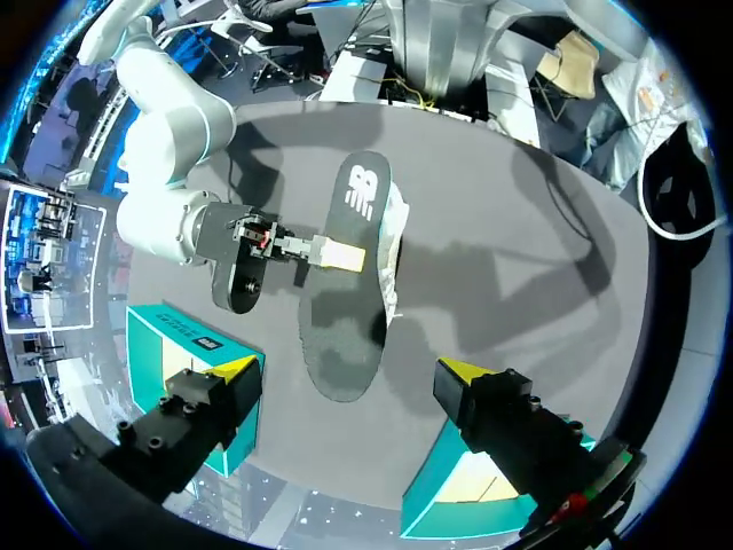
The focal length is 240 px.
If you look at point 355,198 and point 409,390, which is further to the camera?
point 409,390

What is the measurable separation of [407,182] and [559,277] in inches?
15.39

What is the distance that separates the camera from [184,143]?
0.206 meters

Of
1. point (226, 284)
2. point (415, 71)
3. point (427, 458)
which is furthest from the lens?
point (415, 71)

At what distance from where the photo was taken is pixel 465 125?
43.3 centimetres

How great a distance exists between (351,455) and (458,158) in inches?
27.05

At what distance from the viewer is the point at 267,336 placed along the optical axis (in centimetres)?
47.4

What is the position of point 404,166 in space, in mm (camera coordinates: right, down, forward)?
(94, -216, 449)

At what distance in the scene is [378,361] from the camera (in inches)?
8.86

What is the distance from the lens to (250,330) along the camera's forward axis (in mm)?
481

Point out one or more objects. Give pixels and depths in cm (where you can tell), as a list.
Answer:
- shoe [395, 241]
- insole [345, 276]: 23.6 cm

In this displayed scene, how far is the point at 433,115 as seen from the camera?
44.4cm

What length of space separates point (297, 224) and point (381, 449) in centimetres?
51.8

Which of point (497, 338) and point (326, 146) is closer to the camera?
point (497, 338)

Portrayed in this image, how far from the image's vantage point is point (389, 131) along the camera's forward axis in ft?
1.498

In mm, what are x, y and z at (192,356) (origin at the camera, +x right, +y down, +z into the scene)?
(-301, 151, 349)

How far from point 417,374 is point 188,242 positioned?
43.2 cm

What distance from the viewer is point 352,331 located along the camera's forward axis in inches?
9.11
